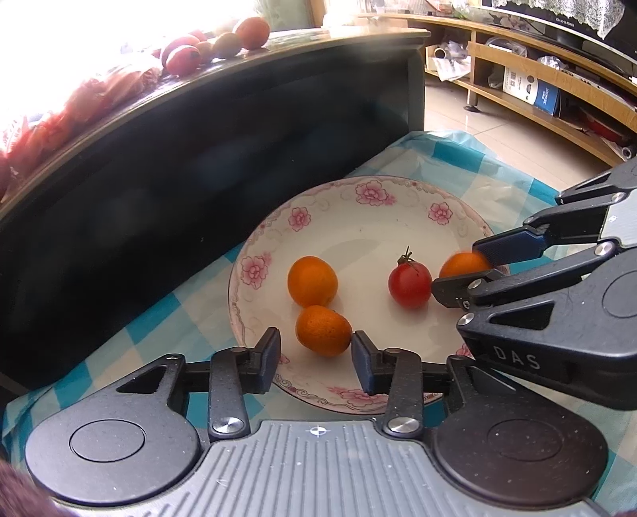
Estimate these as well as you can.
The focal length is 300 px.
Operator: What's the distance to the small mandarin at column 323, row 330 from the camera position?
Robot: ~14.7 cm
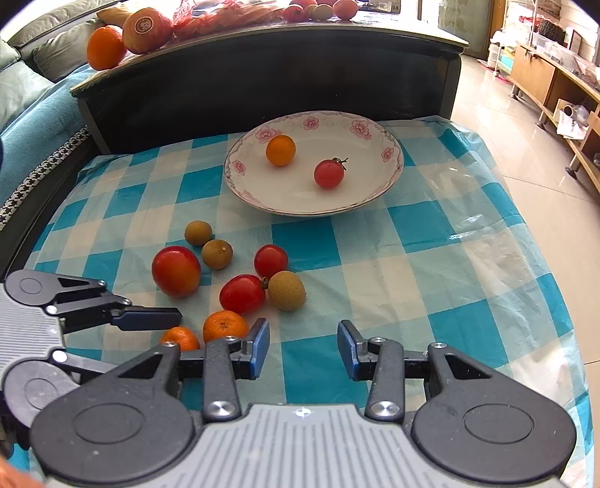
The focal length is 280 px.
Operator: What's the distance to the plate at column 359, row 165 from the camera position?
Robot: ~28.3 cm
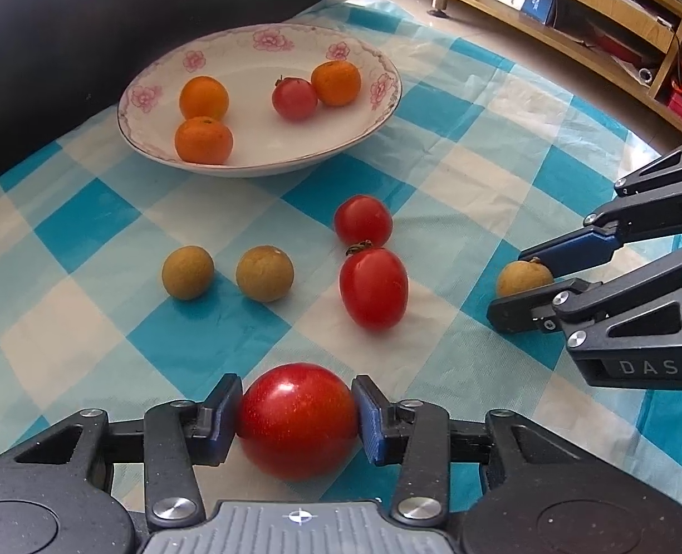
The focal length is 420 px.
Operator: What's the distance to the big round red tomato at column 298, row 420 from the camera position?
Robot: ~11.7 cm
